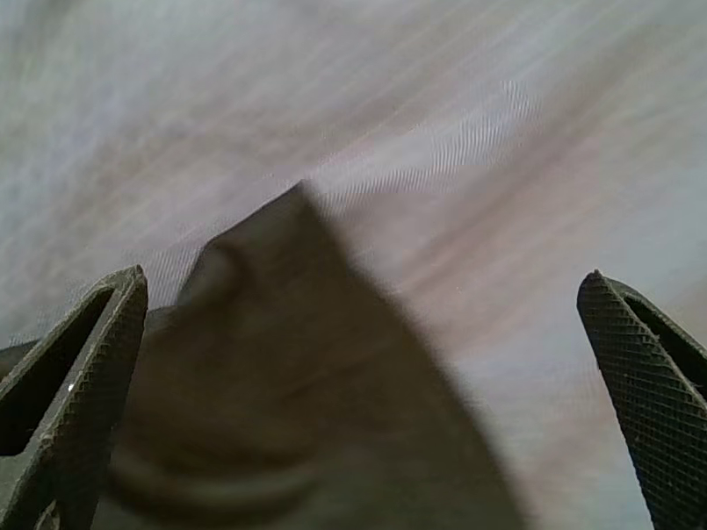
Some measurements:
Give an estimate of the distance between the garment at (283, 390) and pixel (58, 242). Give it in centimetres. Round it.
8

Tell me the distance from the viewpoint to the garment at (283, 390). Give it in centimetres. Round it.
17

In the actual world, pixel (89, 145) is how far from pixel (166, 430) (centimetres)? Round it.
8

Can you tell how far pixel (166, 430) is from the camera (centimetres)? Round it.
16

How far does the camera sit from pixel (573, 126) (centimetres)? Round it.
17

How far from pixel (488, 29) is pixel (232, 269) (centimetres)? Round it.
10

